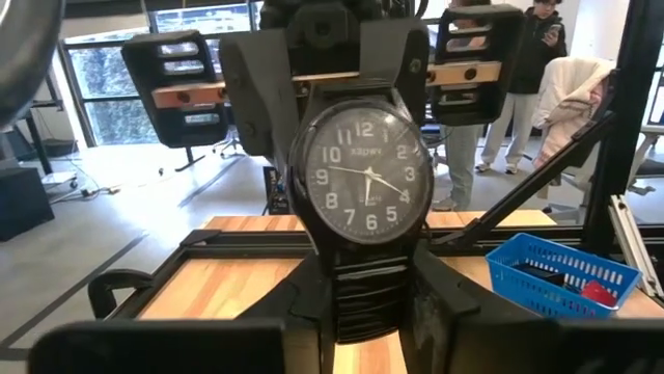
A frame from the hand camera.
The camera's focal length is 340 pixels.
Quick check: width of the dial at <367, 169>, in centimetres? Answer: Just about 3.0 cm.
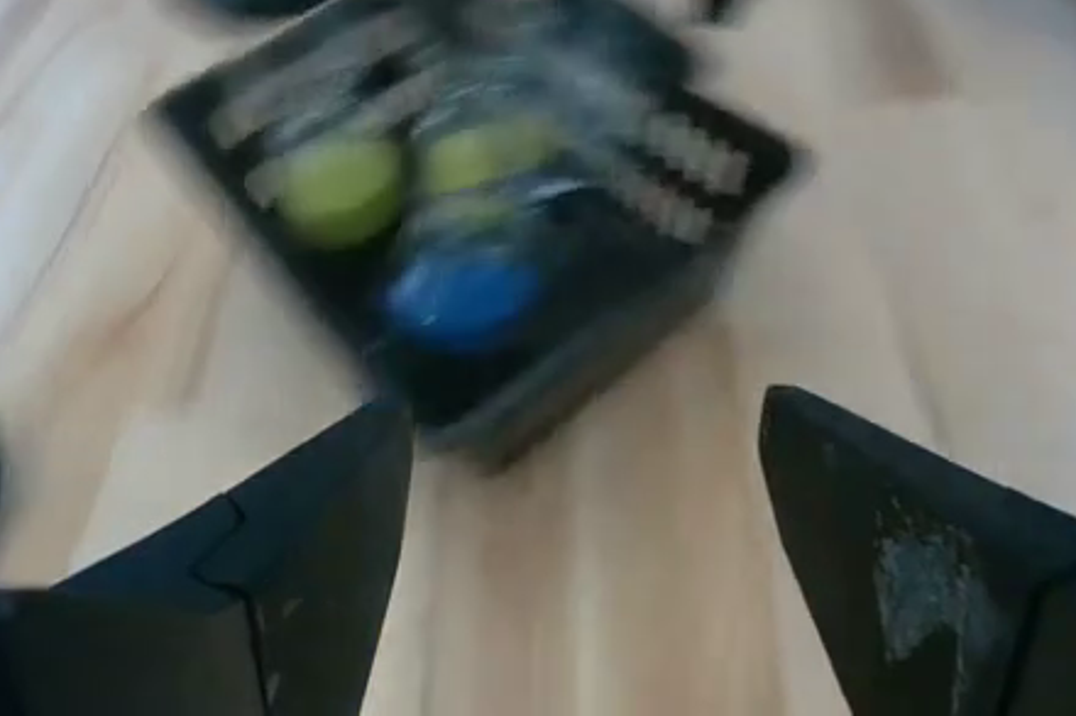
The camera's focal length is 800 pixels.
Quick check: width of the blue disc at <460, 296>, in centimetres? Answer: Just about 2.5 cm.
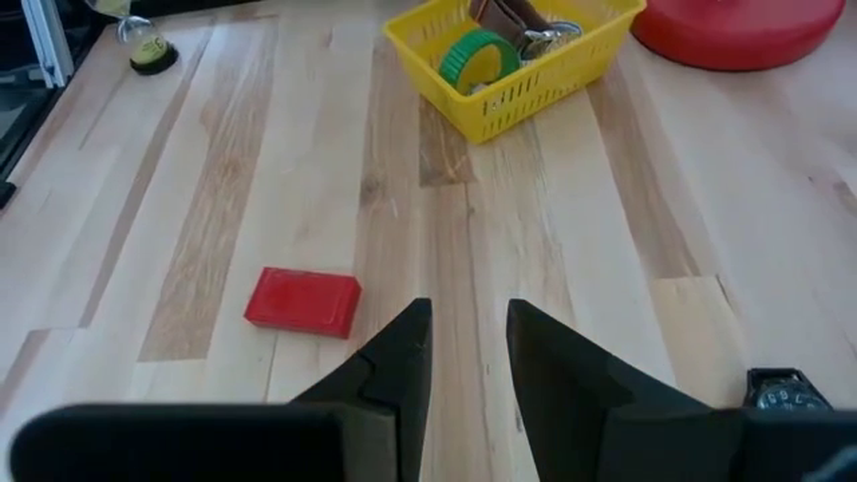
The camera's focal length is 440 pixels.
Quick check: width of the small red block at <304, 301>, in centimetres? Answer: Just about 3.5 cm.
